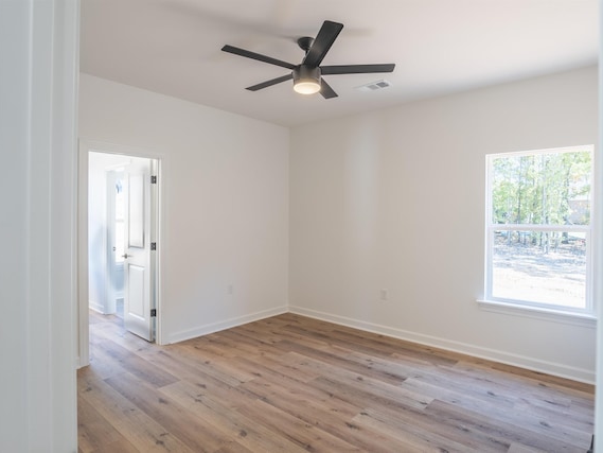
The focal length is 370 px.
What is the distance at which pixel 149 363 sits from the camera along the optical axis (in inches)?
139

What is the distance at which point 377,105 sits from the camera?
170 inches

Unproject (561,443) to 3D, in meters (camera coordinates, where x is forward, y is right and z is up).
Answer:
(2.34, 1.66, -1.39)

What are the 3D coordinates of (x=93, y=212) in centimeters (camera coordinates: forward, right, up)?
(561, -320, 21)

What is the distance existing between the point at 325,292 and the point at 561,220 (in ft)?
9.27

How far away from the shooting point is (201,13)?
2394mm

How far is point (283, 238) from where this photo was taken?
5475mm

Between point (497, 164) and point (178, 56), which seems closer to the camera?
point (178, 56)

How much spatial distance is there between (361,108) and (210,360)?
10.9 ft

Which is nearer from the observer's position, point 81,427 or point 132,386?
point 81,427

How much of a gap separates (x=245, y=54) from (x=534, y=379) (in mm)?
3578

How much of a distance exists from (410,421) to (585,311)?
6.43ft

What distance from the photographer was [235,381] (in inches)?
125

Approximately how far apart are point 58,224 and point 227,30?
2.38m

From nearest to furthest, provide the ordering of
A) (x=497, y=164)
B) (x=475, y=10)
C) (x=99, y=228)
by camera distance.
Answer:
(x=475, y=10), (x=497, y=164), (x=99, y=228)

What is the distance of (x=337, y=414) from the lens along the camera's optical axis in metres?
2.65

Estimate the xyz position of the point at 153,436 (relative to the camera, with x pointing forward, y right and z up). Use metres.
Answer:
(2.37, -0.97, -1.37)

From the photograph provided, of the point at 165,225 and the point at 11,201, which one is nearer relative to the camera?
the point at 11,201

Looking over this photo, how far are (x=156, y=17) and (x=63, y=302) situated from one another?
2.39 meters

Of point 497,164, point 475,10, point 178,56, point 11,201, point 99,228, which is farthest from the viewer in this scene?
point 99,228

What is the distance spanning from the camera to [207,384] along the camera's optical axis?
10.2 ft

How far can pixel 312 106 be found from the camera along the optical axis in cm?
437

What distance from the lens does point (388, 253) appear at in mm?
4434
